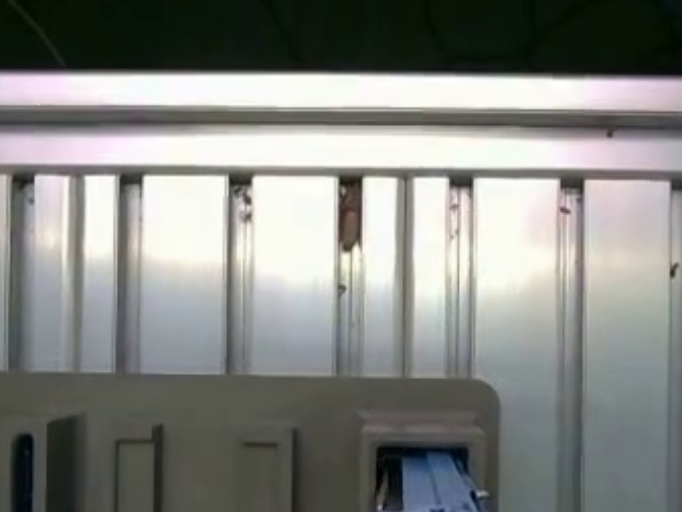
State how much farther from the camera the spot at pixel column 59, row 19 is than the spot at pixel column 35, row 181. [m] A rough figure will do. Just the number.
0.88
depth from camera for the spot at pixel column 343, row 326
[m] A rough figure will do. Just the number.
0.29
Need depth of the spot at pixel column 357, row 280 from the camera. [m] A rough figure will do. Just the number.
0.30
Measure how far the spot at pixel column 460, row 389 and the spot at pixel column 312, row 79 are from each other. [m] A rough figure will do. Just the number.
0.12
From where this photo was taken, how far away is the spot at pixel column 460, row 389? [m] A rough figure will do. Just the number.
0.28
